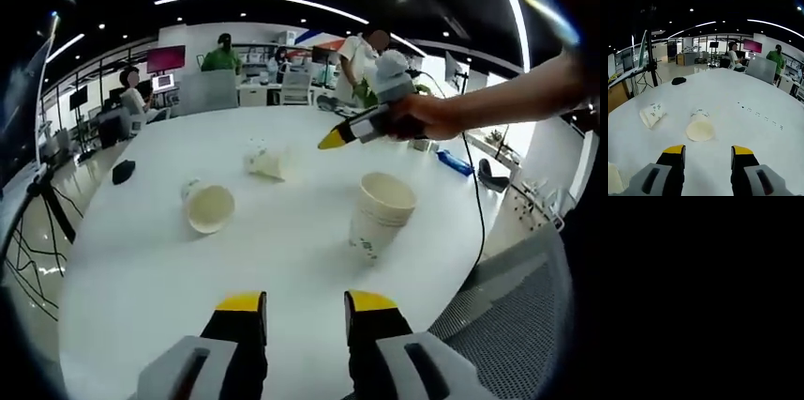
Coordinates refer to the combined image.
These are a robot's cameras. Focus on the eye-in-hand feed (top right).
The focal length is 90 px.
Estimate the real-world distance between the tripod at pixel (649, 49) and point (703, 60). I need it in cm. Around 491.1 centimeters, point to point.
Estimate the real-world distance between point (699, 41) and point (703, 77). I need it in cm. Around 615.2 centimeters, point to point.
Estimate the real-world distance between point (777, 66) and point (710, 172). I need it in cm. Around 227.9 centimeters, point to point.
Estimate the real-world distance between point (652, 70) and point (722, 151). I need it in cm. Around 67.4 centimeters, point to point.
Give me the range from the camera to the tripod at pixel (649, 49). I need it in cm. Roughly 46.0 centimeters from the viewpoint.
Depth to point (722, 151), please. I need it in cm. That's 18.8 centimeters.
distance from camera to point (703, 77), in cm? Somewhere near 64.0 centimeters.
